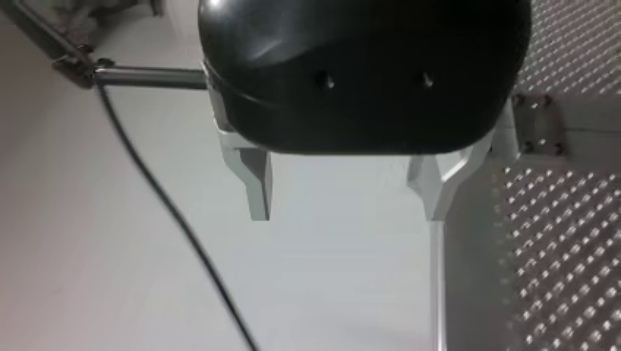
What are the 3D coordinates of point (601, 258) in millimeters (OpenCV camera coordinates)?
(248, 60, 388)

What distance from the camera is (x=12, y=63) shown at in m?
1.581

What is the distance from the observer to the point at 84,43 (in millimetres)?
1979

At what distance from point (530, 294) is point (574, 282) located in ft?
0.131

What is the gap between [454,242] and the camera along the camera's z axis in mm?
411

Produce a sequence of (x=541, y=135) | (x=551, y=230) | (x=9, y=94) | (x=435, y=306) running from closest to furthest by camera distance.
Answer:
1. (x=435, y=306)
2. (x=551, y=230)
3. (x=541, y=135)
4. (x=9, y=94)

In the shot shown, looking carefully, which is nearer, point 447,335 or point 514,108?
point 447,335

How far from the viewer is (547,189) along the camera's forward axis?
441mm

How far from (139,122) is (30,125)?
371mm

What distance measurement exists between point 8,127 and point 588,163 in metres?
1.503

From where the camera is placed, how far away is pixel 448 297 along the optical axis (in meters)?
0.375

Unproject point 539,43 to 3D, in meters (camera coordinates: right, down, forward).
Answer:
(0.302, -0.197, 0.602)

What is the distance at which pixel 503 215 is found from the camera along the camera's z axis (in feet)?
1.394

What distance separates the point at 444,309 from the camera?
37.0 centimetres

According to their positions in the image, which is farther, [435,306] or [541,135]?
[541,135]

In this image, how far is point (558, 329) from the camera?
350 millimetres

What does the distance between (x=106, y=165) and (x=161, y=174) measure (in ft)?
0.646

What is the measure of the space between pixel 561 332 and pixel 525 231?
0.316ft

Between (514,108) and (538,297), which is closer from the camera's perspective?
(538,297)

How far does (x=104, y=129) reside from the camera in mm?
1301

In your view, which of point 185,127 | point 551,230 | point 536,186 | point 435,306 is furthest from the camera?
point 185,127

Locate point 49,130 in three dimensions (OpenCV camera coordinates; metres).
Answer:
(-0.784, -0.172, 1.314)

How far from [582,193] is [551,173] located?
0.035 metres
